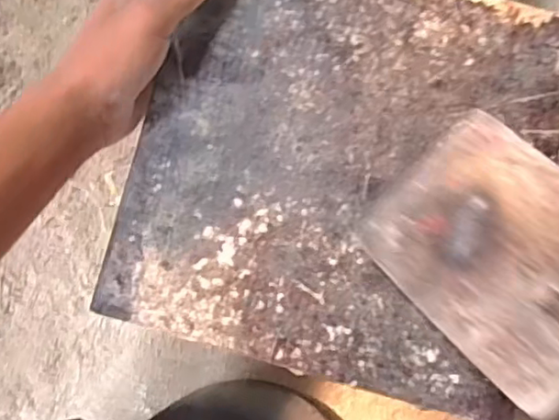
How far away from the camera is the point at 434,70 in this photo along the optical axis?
0.37 metres

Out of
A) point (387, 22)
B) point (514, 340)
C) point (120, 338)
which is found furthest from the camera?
point (120, 338)

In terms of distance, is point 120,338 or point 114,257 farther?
point 120,338

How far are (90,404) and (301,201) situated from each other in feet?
0.92

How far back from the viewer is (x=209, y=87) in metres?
0.36

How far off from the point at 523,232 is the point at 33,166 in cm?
26.7

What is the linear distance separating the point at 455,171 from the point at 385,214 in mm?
46

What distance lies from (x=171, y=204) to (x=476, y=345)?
18.4 cm

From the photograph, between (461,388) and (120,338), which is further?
(120,338)

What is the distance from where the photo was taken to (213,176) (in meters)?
0.36

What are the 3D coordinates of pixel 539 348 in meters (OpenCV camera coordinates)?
(0.134, 0.072, 0.335)

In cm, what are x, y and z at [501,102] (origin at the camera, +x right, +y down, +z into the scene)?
(13.2, -6.5, 37.6)

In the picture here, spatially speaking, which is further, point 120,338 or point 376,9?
point 120,338

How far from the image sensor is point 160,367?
1.679 feet

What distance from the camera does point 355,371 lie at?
35.4 centimetres

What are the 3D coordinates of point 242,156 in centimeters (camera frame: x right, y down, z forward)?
(-2.2, -3.2, 35.9)

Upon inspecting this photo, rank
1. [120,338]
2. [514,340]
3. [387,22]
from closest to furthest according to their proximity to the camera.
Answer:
[514,340] → [387,22] → [120,338]

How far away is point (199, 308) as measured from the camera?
348 millimetres

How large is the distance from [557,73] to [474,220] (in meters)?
0.11

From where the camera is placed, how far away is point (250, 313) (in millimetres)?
351

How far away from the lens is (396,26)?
375mm

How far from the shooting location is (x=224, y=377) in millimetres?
511

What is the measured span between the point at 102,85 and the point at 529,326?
10.26 inches
